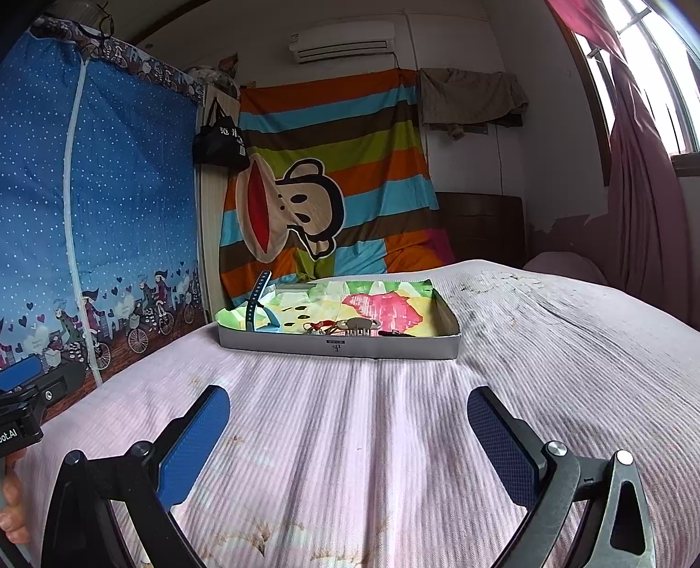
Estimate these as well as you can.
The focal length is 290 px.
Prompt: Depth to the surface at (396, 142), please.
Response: Looking through the camera, the surface at (396, 142) is about 163.6 centimetres away.

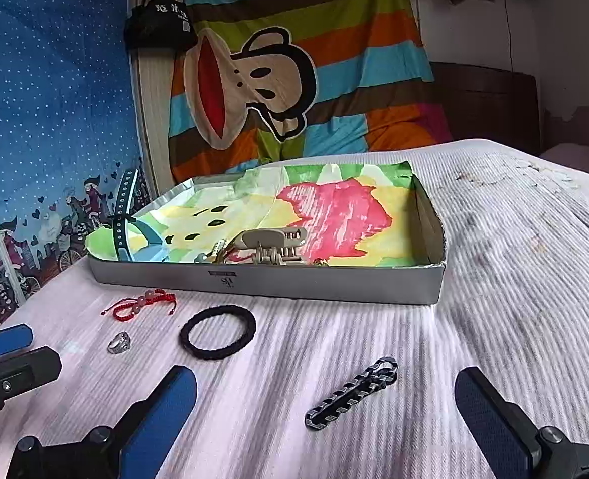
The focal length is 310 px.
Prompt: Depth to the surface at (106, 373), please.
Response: Looking through the camera, the surface at (106, 373) is about 17.1 centimetres away.

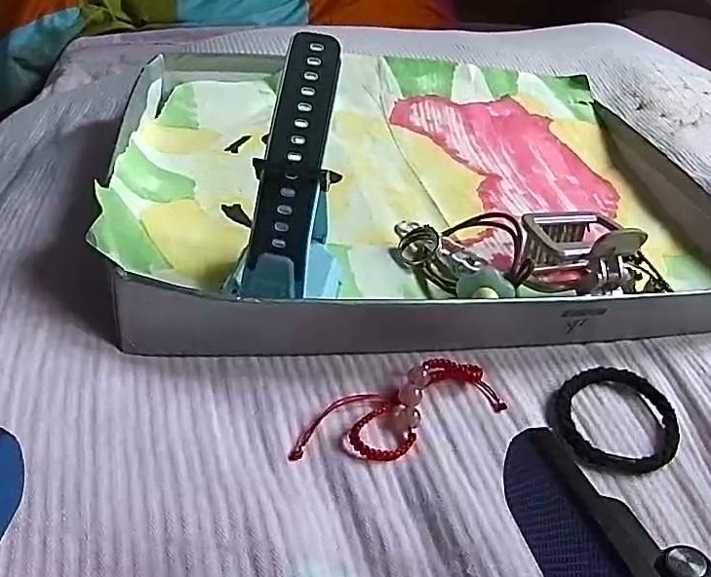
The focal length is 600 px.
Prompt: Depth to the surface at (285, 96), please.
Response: Looking through the camera, the surface at (285, 96) is about 18.8 centimetres away.

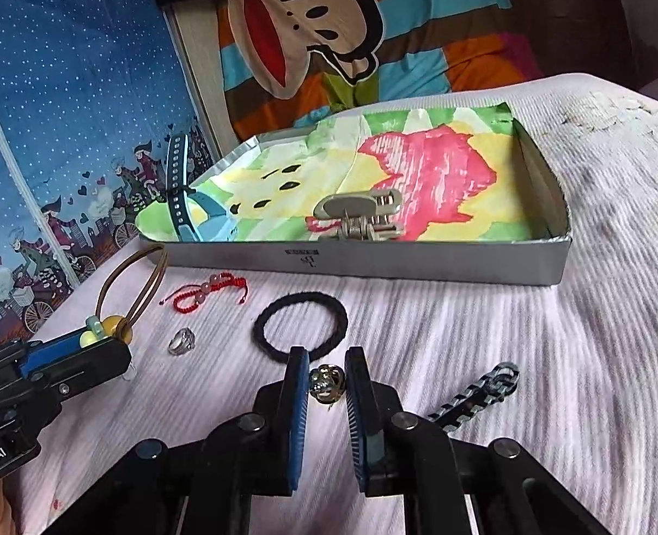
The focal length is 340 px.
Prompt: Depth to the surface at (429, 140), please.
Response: Looking through the camera, the surface at (429, 140) is about 33.5 centimetres away.

